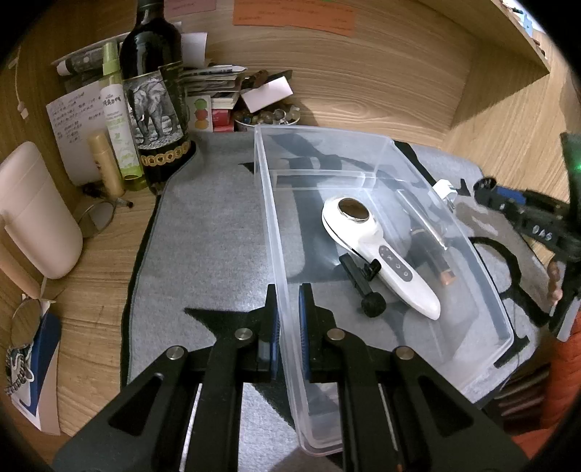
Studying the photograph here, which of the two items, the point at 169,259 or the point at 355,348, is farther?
the point at 169,259

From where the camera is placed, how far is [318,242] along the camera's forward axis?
0.714 feet

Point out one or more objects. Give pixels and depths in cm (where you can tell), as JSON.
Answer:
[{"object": "grey mat", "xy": [218, 232], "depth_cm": 21.3}, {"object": "clear plastic bin", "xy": [363, 145]}, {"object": "dark slim tube", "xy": [432, 254]}]

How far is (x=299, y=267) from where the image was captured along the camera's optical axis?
0.20 meters

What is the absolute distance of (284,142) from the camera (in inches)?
8.80

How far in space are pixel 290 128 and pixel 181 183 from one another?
13.9 cm

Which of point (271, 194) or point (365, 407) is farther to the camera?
point (271, 194)

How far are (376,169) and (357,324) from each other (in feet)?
0.64

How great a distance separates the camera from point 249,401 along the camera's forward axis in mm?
121

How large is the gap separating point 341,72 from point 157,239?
1.327 feet

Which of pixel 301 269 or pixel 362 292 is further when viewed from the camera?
pixel 301 269

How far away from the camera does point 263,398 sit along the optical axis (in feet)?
0.41

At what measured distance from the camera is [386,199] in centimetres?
25.5

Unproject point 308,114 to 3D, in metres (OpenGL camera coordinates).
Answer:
(0.035, 0.234, -0.389)

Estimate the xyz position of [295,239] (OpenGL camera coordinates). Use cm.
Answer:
(0.4, -0.4, -21.7)

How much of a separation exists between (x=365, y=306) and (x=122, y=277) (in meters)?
0.23

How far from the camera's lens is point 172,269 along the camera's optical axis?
18.1 centimetres

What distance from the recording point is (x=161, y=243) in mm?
198
